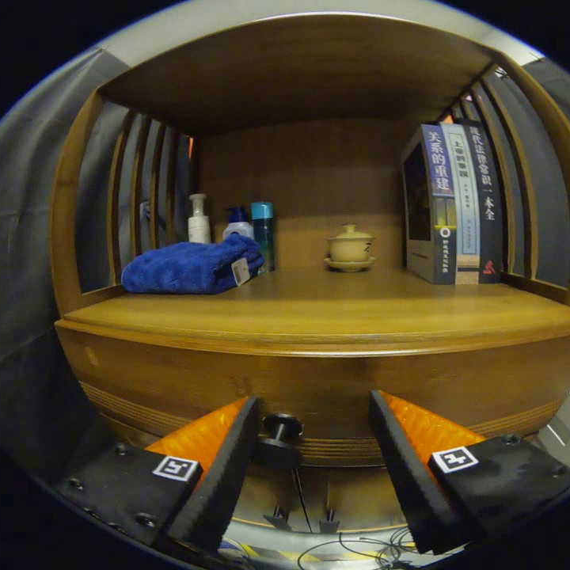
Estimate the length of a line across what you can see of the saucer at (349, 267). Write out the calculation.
True span ≈ 7.6 cm
Edge pixels: (326, 265), (372, 264)
Span in pixels = √((372 - 326)² + (265 - 264)²) = 46 px
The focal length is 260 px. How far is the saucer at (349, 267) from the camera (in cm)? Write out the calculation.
Distance from the camera = focal length · true span / span in pixels = 260 · 7.6 / 46 = 43.0 cm
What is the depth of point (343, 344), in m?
0.149
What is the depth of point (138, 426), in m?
0.183
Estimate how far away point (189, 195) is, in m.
0.498
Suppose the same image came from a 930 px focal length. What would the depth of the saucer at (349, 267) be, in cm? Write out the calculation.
Distance from the camera = focal length · true span / span in pixels = 930 · 7.6 / 46 = 153.7 cm
